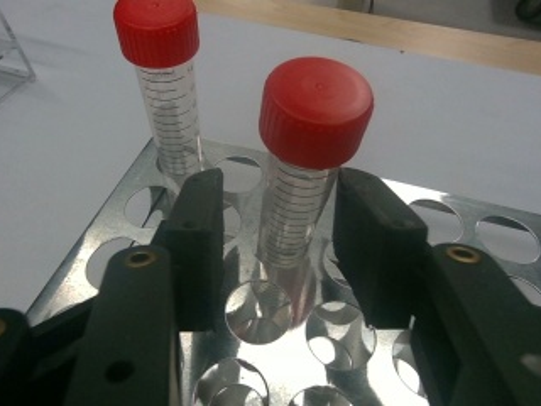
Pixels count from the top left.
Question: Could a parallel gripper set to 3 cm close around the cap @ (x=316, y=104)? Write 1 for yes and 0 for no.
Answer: 1

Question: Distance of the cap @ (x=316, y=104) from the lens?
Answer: Roughly 6.5 cm.

